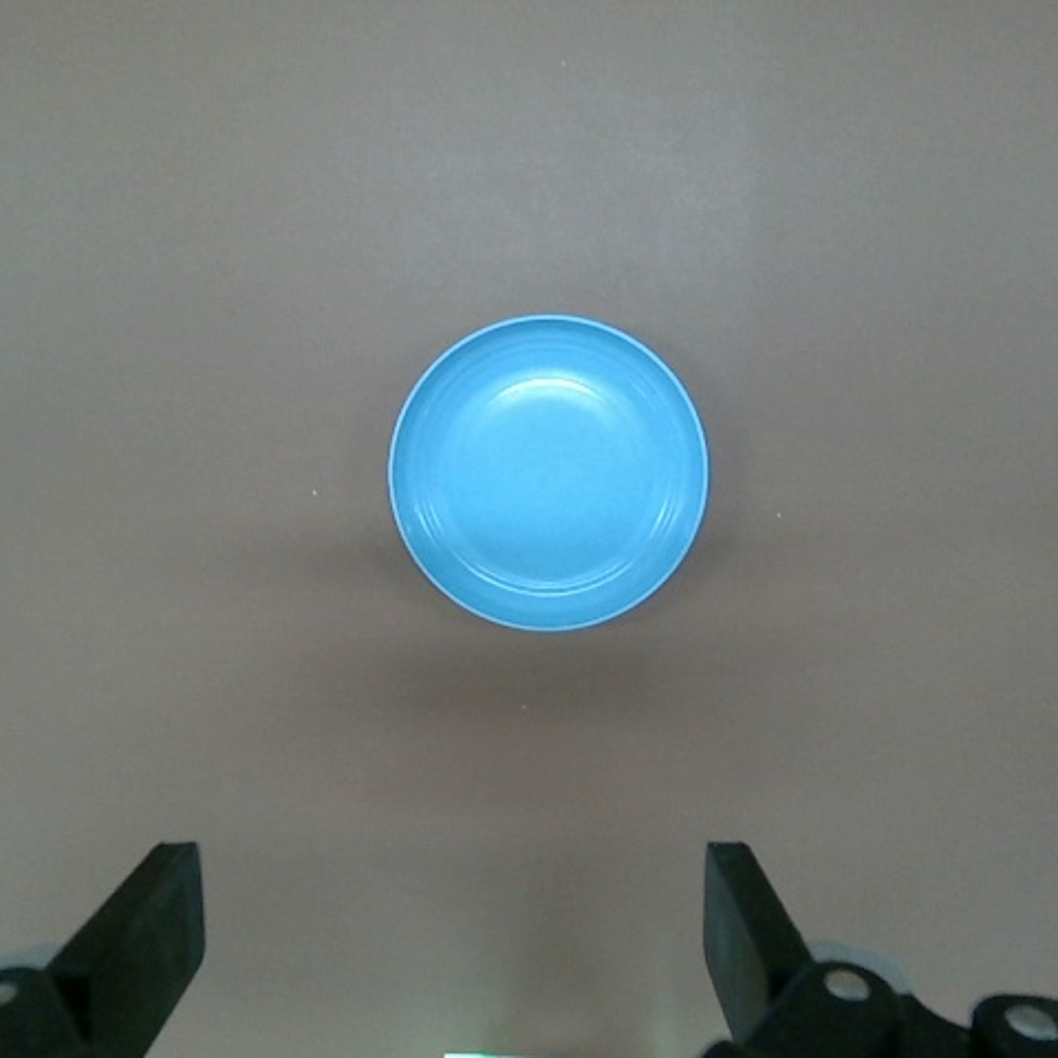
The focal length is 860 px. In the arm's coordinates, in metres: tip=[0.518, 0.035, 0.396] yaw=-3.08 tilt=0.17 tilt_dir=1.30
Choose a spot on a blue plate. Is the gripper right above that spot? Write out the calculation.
Blue plate: at (549, 457)
Going straight down, the gripper lands at: (526, 484)
Offset right in the image ≈ 0.015 m
Offset up in the image ≈ 0.017 m
Image right, in the arm's axes = (cos(yaw), sin(yaw)) = (cos(-3.08), sin(-3.08)) = (-0.998, -0.062)
Image up, in the arm's axes = (-sin(yaw), cos(yaw)) = (0.062, -0.998)
Move = offset right × image right + offset up × image up = 0.015 × (-0.998, -0.062) + 0.017 × (0.062, -0.998) = (-0.014, -0.018) m
Goal = tip + move = (0.518, 0.035) + (-0.014, -0.018) = (0.504, 0.017) m
Distance to move = √((-0.014)² + (-0.018)²) = 0.023 m
Lined up (within 0.02 m)? 0.023 ≥ 0.02, so no
